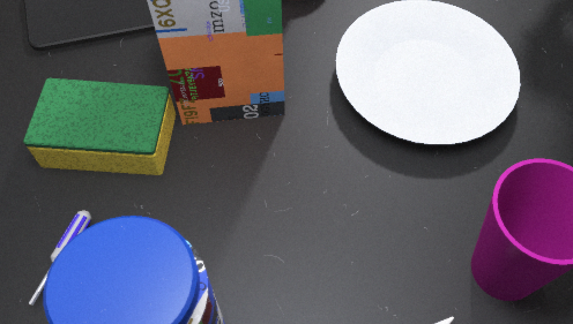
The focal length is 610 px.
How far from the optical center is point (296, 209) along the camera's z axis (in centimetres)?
48.3

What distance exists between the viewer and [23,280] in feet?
1.504

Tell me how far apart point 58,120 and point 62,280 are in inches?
8.03

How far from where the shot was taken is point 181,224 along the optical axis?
479mm

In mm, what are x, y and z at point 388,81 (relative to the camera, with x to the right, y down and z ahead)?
(92, -73, 543)

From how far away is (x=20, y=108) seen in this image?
0.537 metres

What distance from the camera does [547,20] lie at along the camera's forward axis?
0.586 meters

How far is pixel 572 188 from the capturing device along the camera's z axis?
0.388 m

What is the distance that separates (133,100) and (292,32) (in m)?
0.169

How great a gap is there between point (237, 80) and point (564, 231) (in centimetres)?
26.8

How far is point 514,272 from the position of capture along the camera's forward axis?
15.06 inches

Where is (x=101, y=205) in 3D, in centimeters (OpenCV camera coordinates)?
(-14.1, 3.4, 48.8)

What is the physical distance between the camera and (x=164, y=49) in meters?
0.445

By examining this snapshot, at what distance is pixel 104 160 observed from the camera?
48.7cm

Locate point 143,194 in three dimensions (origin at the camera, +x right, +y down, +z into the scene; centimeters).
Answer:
(-11.0, 2.5, 49.3)
